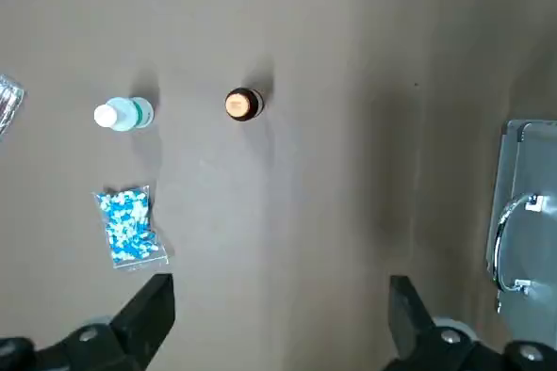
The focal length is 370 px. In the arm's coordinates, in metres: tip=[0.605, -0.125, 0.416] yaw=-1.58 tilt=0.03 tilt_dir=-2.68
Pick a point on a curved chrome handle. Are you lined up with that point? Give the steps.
Curved chrome handle: at (532, 201)
Where the gripper would land: (299, 154)
Offset right in the image ≈ 0.250 m
Offset up in the image ≈ -0.027 m
Image right, in the arm's axes = (cos(yaw), sin(yaw)) = (cos(-1.58), sin(-1.58)) = (-0.009, -1.000)
Image up, in the arm's axes = (-sin(yaw), cos(yaw)) = (1.000, -0.009)
Move = offset right × image right + offset up × image up = 0.250 × (-0.009, -1.000) + (-0.027) × (1.000, -0.009) = (-0.029, -0.250) m
Goal = tip + move = (0.605, -0.125) + (-0.029, -0.250) = (0.576, -0.375) m
Distance to move = √((-0.029)² + (-0.250)²) = 0.252 m
Lined up (within 0.02 m)? 0.252 ≥ 0.02, so no
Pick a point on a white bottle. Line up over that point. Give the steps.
White bottle: at (120, 114)
Where the gripper would land: (299, 154)
Offset right in the image ≈ -0.232 m
Offset up in the image ≈ 0.064 m
Image right, in the arm's axes = (cos(yaw), sin(yaw)) = (cos(-1.58), sin(-1.58)) = (-0.009, -1.000)
Image up, in the arm's axes = (-sin(yaw), cos(yaw)) = (1.000, -0.009)
Move = offset right × image right + offset up × image up = -0.232 × (-0.009, -1.000) + 0.064 × (1.000, -0.009) = (0.066, 0.231) m
Goal = tip + move = (0.605, -0.125) + (0.066, 0.231) = (0.671, 0.106) m
Distance to move = √(0.066² + 0.231²) = 0.240 m
Lined up before the move (within 0.02 m)? 0.240 ≥ 0.02, so no
